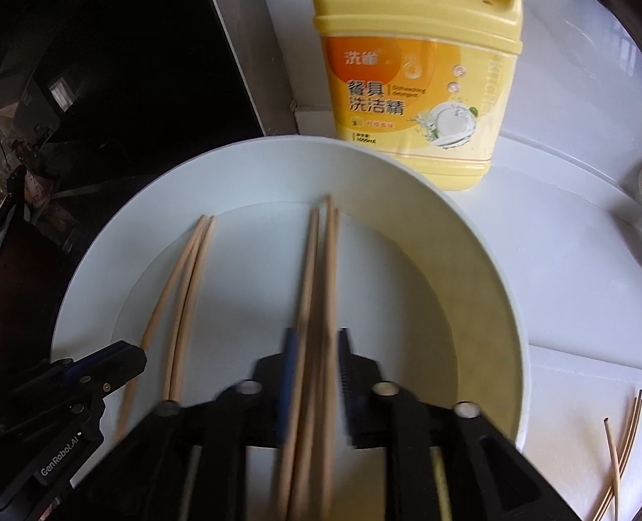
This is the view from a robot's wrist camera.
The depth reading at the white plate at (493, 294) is 97 mm.
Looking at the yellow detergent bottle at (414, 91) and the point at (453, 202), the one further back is the yellow detergent bottle at (414, 91).
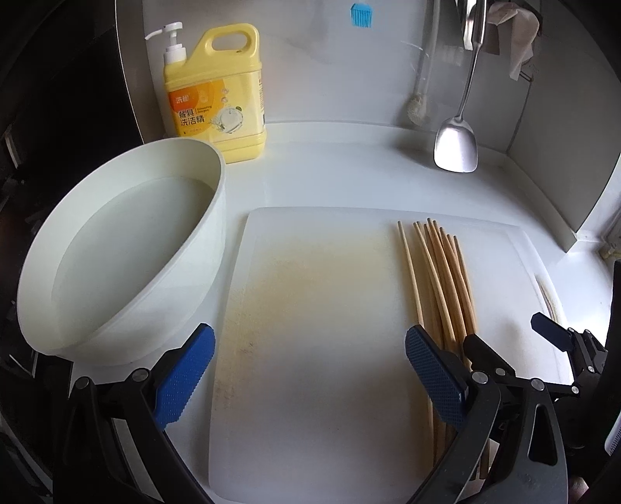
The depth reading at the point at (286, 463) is 111 mm.
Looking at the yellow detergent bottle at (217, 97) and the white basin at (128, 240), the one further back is the yellow detergent bottle.
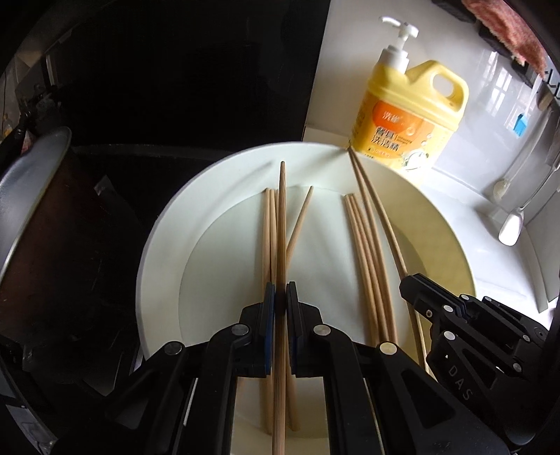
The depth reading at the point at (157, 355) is 60 mm.
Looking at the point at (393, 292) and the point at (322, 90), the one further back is the point at (322, 90).
